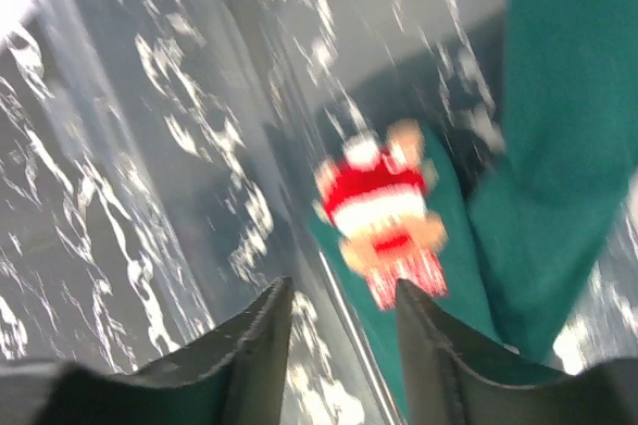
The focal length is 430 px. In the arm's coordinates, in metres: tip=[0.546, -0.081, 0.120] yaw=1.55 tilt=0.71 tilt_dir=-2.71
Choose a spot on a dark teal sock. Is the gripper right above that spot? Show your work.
Dark teal sock: pixel (572, 129)
Where the gripper would land: (396, 237)
Gap right in the image: about 0.075 m
Gap up in the image: about 0.053 m
Image right, in the arm's axes = (cos(yaw), sin(yaw)) = (cos(1.55), sin(1.55)) = (0.021, 1.000)
Image up, in the arm's axes = (-sin(yaw), cos(yaw)) = (-1.000, 0.021)
Move = gap right * image right + gap up * image up = 0.075 * (0.021, 1.000) + 0.053 * (-1.000, 0.021) = (-0.051, 0.076) m
New position = tip + move = (0.546, -0.081) + (-0.051, 0.076) = (0.495, -0.005) m
Length of the move = sqrt((-0.051)^2 + 0.076^2) = 0.092 m
Lined up (within 0.02 m)? 0.092 >= 0.02, so no
